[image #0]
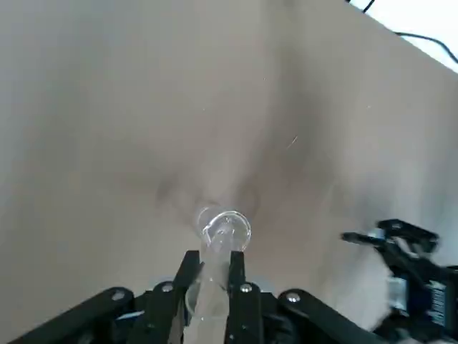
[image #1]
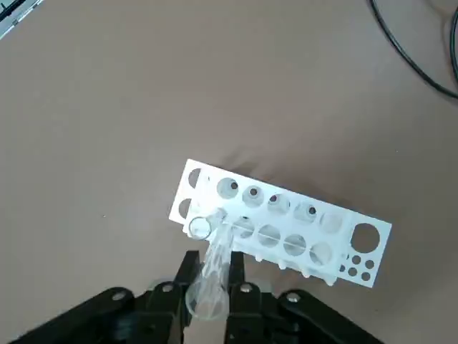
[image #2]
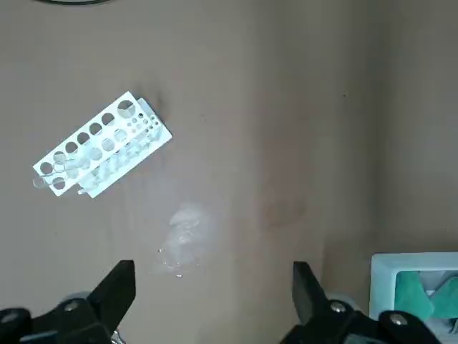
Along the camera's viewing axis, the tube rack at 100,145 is 49 centimeters out.
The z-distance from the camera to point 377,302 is 61 centimeters.
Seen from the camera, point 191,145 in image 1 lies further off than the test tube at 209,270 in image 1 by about 26 centimeters.
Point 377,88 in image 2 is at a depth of 57 centimeters.
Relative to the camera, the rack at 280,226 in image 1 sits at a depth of 29 centimeters.
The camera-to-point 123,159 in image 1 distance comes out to 40 centimeters.
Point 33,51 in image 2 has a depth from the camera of 55 centimeters.
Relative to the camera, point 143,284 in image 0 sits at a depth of 33 centimeters.
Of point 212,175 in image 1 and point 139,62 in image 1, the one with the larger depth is point 139,62 in image 1.
